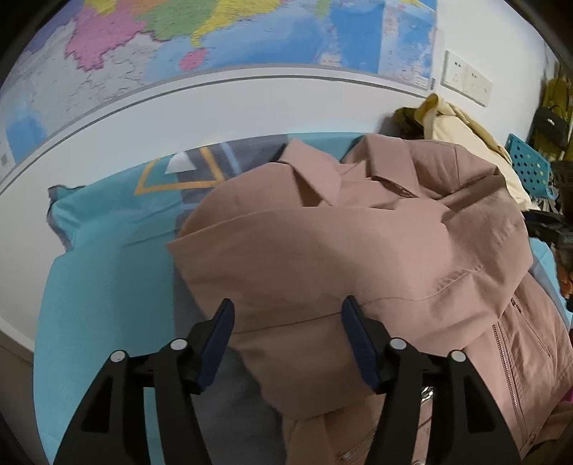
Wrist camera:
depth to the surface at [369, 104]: 28.8 cm
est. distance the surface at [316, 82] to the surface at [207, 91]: 15.0 cm
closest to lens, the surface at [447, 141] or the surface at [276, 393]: The surface at [276, 393]
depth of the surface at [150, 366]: 6.6 cm
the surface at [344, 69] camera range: 23.5 cm
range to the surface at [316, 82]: 24.5 cm
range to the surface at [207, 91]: 21.7 cm
